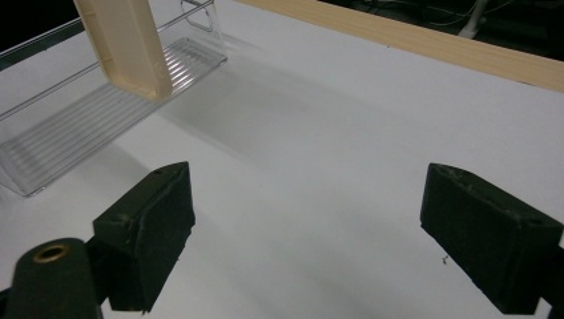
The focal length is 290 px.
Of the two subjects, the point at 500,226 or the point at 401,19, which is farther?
the point at 401,19

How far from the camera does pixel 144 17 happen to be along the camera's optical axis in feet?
0.54

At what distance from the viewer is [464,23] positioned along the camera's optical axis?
1456 mm

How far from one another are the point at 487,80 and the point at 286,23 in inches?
9.90

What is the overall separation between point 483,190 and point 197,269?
182 mm

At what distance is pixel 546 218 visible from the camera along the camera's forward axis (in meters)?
0.06

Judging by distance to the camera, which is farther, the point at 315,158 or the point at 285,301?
the point at 315,158

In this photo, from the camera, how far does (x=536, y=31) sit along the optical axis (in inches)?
54.08

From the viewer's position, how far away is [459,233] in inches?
3.15

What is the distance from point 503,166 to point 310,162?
0.15m

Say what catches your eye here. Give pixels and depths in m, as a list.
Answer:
- case (125, 45): 0.190 m

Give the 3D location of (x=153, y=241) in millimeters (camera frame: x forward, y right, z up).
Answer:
(71, -31, -20)

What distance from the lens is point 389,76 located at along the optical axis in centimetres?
30.8

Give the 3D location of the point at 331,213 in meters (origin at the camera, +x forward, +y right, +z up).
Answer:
(0.218, 0.038, -0.041)

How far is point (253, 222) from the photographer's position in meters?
0.22

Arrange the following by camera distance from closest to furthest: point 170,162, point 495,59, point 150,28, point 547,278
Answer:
1. point 547,278
2. point 150,28
3. point 170,162
4. point 495,59

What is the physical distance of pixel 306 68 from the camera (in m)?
0.33

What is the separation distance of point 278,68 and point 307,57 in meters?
0.04
